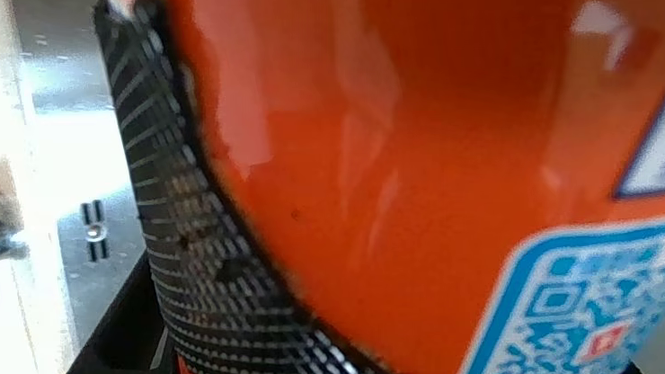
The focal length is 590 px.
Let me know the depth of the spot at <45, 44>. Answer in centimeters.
34.8 cm
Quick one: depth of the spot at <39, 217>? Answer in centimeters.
38.1 cm
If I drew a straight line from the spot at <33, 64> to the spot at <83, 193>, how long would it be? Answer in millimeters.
91 mm
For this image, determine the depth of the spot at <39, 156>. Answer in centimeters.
36.9 cm
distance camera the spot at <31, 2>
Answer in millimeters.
337 mm
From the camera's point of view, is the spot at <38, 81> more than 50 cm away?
no
